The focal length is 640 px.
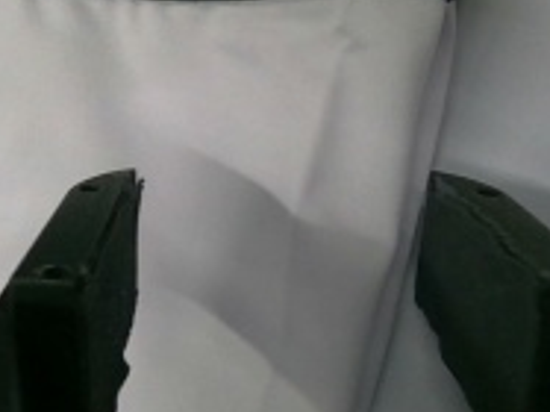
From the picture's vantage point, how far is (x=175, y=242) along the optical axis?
0.124 meters

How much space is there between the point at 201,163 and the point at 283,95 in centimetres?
2.2

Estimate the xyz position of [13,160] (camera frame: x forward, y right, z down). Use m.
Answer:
(0.134, -0.057, -0.010)

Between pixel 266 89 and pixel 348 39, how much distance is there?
18 mm

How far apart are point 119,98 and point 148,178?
0.057 ft

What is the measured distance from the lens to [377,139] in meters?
0.109

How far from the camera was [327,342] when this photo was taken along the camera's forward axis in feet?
0.362

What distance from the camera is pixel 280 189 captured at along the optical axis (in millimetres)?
117

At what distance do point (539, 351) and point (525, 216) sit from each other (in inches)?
0.72

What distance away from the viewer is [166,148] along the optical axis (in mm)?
127

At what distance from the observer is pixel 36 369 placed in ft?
0.217

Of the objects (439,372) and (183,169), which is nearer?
(439,372)

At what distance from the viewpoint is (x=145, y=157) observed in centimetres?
12.7

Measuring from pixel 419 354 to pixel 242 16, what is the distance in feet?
0.217

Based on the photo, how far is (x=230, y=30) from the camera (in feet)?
0.385

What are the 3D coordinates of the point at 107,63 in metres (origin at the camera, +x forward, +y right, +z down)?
(0.126, -0.034, -0.029)

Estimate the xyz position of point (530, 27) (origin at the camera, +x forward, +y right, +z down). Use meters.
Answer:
(0.117, 0.046, -0.032)

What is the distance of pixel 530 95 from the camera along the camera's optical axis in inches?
4.47

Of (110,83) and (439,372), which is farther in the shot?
(110,83)
